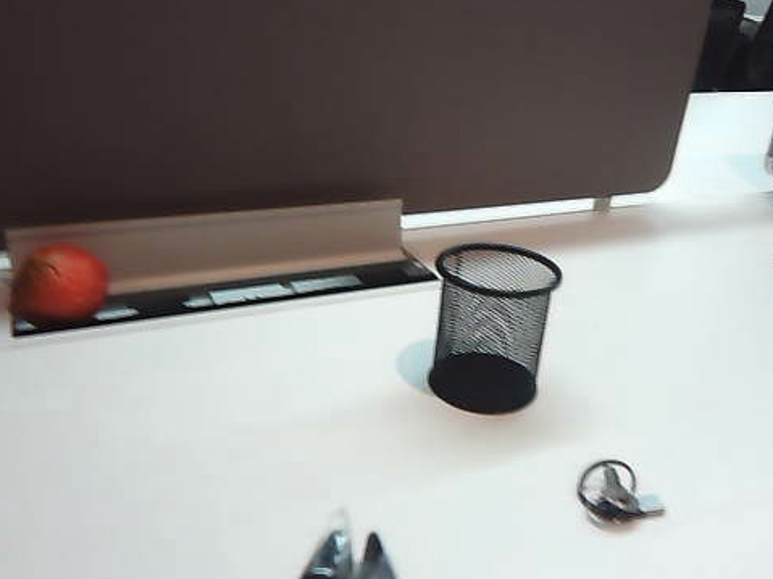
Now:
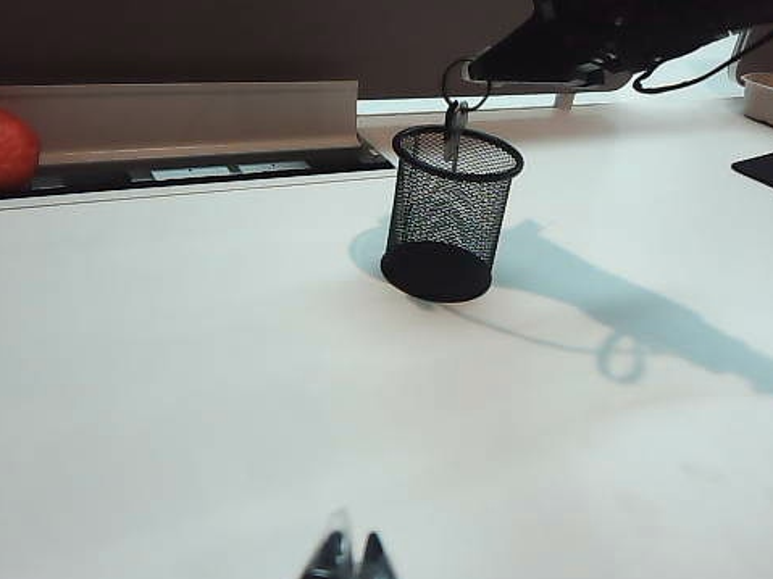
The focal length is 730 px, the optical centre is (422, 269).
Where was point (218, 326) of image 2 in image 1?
[274, 448]
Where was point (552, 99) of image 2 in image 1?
[590, 203]
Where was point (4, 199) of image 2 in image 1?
[74, 328]
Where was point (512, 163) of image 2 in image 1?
[551, 277]
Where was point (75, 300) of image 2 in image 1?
[140, 427]
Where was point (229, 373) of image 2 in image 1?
[285, 496]
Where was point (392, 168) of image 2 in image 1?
[437, 283]
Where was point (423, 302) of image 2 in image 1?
[468, 415]
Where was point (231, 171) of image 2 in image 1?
[284, 289]
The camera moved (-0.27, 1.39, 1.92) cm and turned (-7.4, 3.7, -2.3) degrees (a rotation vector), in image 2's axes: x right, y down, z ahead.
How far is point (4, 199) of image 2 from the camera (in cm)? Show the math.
Match in image 1: (74, 328)
Lens distortion: small
Corrected for the turn = (74, 328) rotated by (7.4, -3.7, 2.3) degrees = (14, 219)
Disparity in y = 219 - 199 = 20 px
Pixels from centre = 219 - 269 = -50 px
Depth = (focal length * move down - pixels from centre * move ahead) / disparity = (730 * 1.39 - (-50) * 1.92) / 20 = (1014.7 - (-96)) / 20 = 1110.7 / 20 = 55.5 cm
